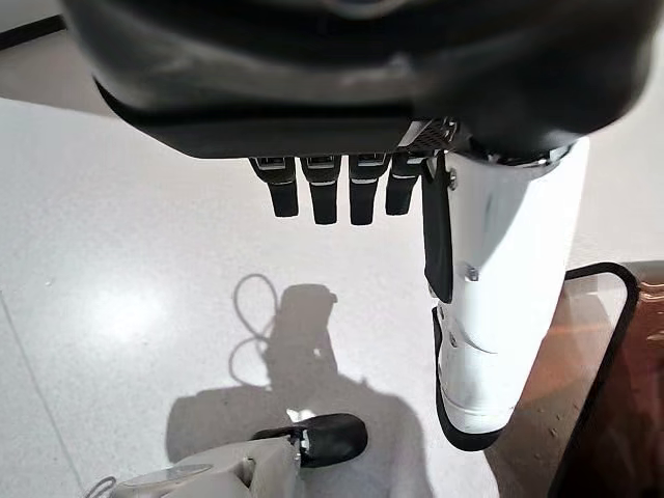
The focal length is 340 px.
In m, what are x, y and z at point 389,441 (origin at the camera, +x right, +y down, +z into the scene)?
(0.074, 0.306, 0.526)

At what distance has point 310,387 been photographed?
1.781 ft

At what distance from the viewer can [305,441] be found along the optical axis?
467mm

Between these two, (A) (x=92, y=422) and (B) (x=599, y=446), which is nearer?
(B) (x=599, y=446)

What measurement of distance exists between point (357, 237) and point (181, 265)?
1.059ft

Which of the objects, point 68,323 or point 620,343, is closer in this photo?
point 620,343

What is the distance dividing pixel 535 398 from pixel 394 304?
0.27m

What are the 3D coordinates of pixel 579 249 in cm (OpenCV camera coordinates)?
(48.0, 0.9, 68.1)

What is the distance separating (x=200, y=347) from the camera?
55.1cm

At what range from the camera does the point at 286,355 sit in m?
0.56

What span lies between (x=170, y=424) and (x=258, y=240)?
0.32 metres

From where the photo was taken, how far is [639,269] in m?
0.28

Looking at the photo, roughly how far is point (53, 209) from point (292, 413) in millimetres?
570

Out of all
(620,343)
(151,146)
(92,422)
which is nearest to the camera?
(620,343)

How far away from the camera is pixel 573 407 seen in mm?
548

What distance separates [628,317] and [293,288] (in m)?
0.46

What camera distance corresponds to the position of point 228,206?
2.119ft

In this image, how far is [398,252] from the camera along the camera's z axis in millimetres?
641

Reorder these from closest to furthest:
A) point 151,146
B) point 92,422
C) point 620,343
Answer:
point 620,343 → point 92,422 → point 151,146

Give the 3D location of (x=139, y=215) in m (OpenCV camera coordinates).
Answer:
(-0.377, -0.056, 0.626)

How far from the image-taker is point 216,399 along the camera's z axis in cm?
52.5

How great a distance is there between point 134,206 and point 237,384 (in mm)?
381

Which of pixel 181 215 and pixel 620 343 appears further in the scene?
pixel 181 215
